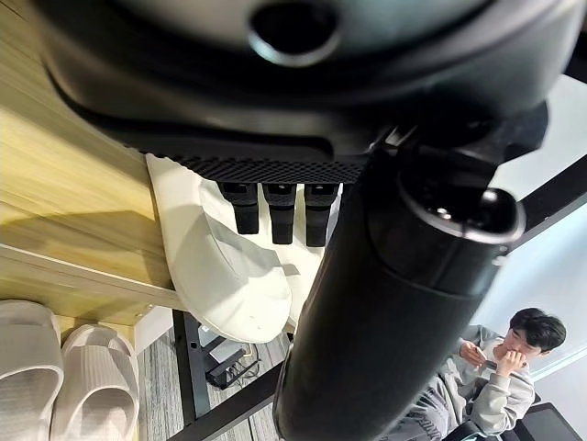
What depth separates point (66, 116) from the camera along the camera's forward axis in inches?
7.90

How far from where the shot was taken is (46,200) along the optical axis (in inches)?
6.01

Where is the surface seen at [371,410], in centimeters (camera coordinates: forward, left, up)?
(7.8, -1.8, -5.0)

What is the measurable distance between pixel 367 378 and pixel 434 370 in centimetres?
1.7

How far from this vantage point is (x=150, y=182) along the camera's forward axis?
0.217 metres

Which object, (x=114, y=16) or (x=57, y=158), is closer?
(x=114, y=16)

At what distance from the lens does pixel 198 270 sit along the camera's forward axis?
0.195 meters

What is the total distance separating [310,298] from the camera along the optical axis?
0.255ft

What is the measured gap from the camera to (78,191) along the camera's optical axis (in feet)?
0.560

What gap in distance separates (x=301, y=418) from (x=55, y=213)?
16.3 cm

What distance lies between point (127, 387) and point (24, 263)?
353 mm

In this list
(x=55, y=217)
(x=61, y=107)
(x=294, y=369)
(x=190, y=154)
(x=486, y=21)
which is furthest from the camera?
(x=61, y=107)

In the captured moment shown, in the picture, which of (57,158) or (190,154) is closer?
(190,154)

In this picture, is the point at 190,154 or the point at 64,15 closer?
the point at 64,15

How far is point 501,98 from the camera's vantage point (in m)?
0.045

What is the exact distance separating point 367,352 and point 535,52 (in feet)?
0.210

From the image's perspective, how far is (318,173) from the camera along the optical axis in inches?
2.94

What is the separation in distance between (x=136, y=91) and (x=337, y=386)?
0.081 m

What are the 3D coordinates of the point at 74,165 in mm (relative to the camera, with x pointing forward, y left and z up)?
(180, 148, 41)

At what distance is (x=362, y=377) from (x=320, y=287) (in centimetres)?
2.5

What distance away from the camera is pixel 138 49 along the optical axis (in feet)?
0.139

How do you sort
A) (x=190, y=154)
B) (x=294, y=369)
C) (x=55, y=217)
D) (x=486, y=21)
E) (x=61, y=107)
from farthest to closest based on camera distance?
(x=61, y=107) > (x=55, y=217) > (x=294, y=369) > (x=190, y=154) > (x=486, y=21)

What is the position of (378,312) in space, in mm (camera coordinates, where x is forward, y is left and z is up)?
(60, -16, -18)
